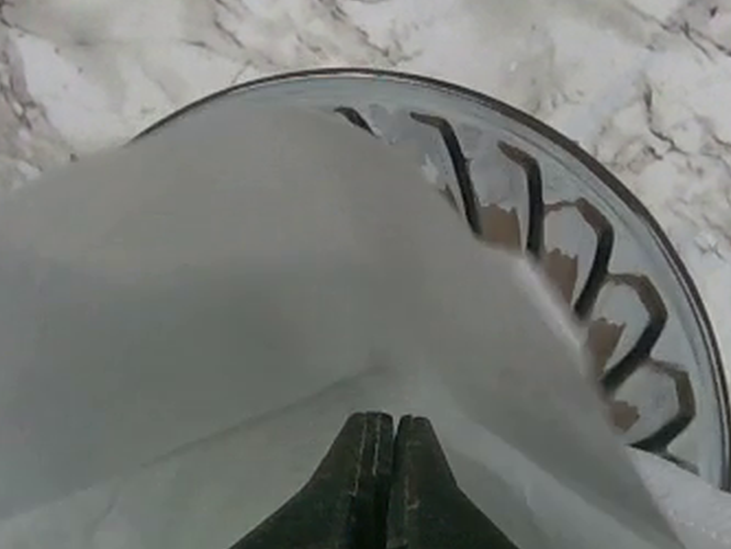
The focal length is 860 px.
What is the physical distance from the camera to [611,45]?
1.077 ft

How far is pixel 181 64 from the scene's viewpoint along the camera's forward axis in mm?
369

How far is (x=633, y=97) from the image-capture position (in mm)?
323

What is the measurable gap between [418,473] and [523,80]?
0.251 m

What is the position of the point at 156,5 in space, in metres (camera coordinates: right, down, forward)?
(-0.087, -0.113, 0.376)

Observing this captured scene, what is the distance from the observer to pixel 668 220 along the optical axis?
0.313 meters

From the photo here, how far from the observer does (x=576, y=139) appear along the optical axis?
1.067ft

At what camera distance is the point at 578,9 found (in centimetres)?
33.3

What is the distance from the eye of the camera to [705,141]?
31.4 cm

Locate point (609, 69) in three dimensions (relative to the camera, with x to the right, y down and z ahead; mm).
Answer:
(93, -78, 327)

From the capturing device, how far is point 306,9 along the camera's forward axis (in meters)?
0.359

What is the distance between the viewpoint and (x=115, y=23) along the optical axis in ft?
1.243

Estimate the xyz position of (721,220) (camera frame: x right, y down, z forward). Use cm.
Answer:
(13.1, -2.0, 30.8)
